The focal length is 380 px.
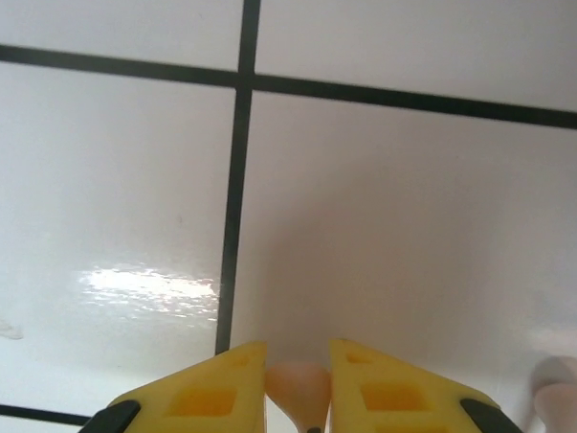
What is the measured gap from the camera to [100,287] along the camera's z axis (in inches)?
4.01

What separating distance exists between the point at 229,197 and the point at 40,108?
0.051m

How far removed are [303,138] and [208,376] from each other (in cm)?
5.6

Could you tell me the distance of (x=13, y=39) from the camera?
0.295 feet

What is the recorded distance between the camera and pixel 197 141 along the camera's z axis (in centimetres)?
9.3

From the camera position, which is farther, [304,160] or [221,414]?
[304,160]

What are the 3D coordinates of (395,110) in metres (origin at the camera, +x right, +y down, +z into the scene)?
(0.025, -0.025, 0.089)

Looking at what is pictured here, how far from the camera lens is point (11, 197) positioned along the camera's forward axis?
9.8cm

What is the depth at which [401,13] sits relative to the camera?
0.084m

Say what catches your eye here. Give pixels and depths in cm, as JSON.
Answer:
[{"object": "salmon-pink earbud", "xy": [298, 385], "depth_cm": 9.3}]

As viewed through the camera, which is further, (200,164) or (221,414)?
(200,164)

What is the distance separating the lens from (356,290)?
9.8 cm

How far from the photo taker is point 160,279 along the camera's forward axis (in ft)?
0.330

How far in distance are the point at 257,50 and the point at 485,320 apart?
89 millimetres

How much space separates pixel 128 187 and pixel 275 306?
49 mm

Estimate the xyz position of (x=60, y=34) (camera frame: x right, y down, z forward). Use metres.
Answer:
(-0.054, -0.043, 0.089)

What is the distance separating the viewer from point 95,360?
10.7 centimetres
